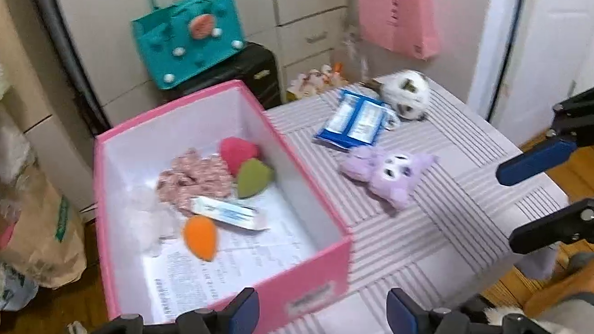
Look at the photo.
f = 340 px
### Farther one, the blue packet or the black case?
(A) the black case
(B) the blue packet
A

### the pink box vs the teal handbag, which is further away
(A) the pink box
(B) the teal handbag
B

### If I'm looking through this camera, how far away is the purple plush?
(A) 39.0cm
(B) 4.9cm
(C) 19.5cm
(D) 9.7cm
A

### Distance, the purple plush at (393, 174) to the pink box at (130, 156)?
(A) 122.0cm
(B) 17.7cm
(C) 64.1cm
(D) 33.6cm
D

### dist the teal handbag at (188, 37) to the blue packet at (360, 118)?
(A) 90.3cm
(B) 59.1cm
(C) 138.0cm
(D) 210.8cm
B

